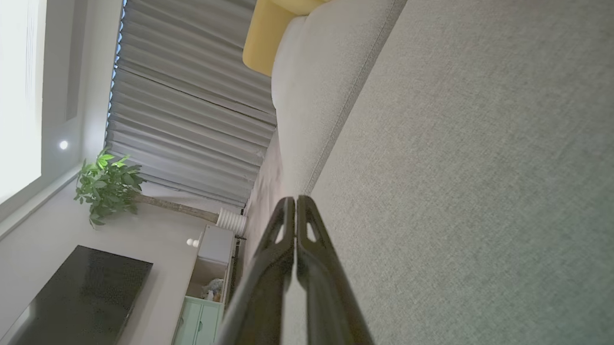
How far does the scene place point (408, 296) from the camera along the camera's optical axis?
0.193 meters

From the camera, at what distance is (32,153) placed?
279.6 centimetres

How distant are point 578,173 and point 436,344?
114mm

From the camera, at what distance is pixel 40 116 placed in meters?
2.663

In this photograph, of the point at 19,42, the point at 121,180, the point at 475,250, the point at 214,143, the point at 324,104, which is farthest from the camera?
the point at 214,143

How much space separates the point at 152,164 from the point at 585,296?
4.322 meters

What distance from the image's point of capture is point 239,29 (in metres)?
3.329

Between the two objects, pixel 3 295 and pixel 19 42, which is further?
pixel 19 42

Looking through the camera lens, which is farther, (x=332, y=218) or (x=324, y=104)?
(x=324, y=104)

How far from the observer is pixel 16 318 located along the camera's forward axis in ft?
6.308

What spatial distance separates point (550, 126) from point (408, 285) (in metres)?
0.122

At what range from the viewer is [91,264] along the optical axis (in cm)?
244.5

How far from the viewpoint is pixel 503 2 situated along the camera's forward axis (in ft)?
0.653

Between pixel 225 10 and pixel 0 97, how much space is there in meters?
2.294

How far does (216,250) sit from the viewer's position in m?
2.878

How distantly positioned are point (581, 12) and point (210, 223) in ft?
11.998

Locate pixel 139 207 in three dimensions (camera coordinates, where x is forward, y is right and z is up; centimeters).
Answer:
(338.1, -201.3, -41.8)

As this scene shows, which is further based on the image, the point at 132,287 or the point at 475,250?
the point at 132,287

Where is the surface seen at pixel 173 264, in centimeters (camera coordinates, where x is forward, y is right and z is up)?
(290.8, -137.8, -95.2)

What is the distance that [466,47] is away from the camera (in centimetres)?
21.8

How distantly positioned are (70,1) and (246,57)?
1753mm

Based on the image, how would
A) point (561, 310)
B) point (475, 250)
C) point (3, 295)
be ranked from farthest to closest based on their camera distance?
point (3, 295) > point (475, 250) > point (561, 310)

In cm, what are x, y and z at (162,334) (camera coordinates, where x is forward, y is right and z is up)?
(227.8, -119.2, -134.0)
